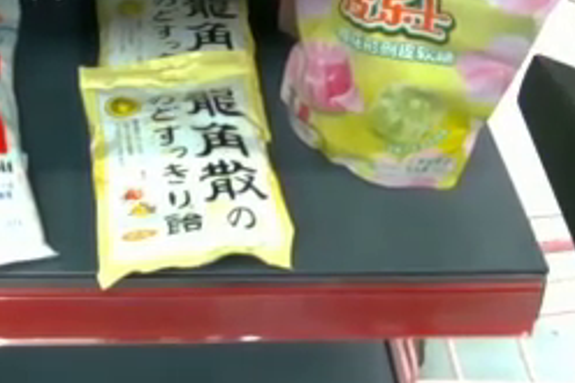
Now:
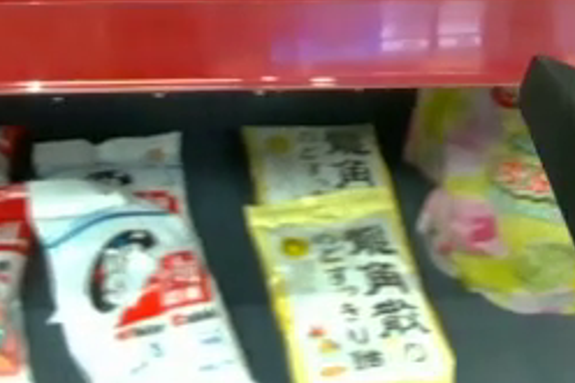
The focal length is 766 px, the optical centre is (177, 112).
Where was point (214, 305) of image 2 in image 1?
[8, 159]
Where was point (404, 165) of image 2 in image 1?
[276, 32]
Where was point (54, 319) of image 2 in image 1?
out of view
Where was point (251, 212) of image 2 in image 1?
[85, 73]
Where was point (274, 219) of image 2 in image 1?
[110, 81]
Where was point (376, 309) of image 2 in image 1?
[206, 171]
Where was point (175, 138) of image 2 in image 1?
out of view
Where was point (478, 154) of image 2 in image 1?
out of view
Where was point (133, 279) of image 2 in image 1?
out of view
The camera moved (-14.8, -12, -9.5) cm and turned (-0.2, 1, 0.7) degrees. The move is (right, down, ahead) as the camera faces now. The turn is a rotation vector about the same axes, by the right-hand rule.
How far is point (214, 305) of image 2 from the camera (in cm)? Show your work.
Match in image 1: (8, 159)
Lens distortion: small
Corrected for the turn = (8, 159) rotated by (0.2, -1, -0.7) degrees = (-5, 159)
Parallax in x = -5 - 214 = -219 px
Pixels from centre = -5 - 177 = -182 px
Depth = (focal length * move right - pixels from centre * move ahead) / parallax = (766 * (-14.8) - (-182) * (-9.5)) / (-219) = (-11336.8 - 1729) / (-219) = -13065.8 / (-219) = 59.7 cm
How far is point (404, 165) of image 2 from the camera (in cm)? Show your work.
Match in image 1: (276, 32)
Lens distortion: small
Corrected for the turn = (276, 32) rotated by (0.2, -1, -0.7) degrees = (261, 28)
Parallax in x = 261 - 404 = -143 px
Pixels from centre = 261 - 177 = 84 px
Depth = (focal length * move right - pixels from centre * move ahead) / parallax = (766 * (-14.8) - 84 * (-9.5)) / (-143) = (-11336.8 - (-798)) / (-143) = -10538.8 / (-143) = 73.7 cm
